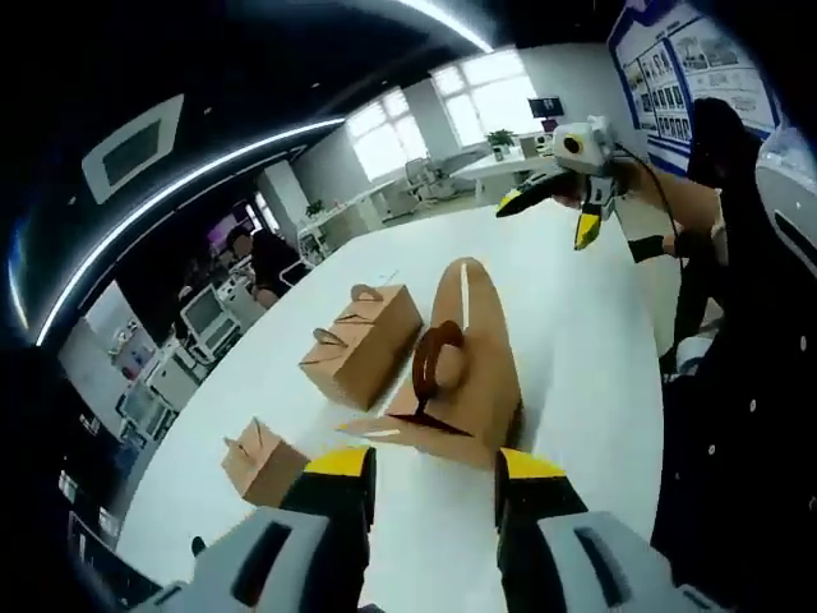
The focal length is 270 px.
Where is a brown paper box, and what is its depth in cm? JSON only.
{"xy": [352, 360], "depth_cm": 33.9}
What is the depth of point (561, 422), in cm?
24.7
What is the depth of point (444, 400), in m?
0.204
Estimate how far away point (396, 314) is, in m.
0.415
